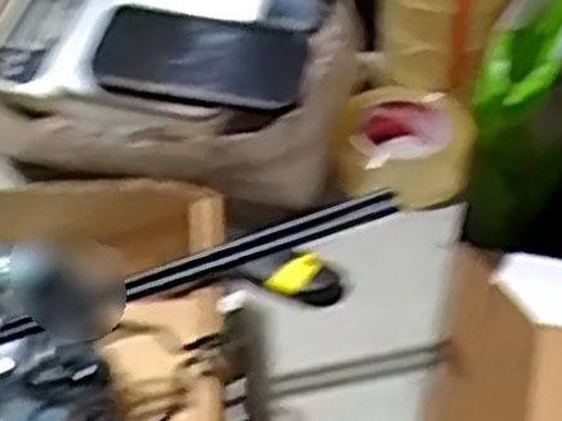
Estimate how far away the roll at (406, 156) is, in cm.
80.8
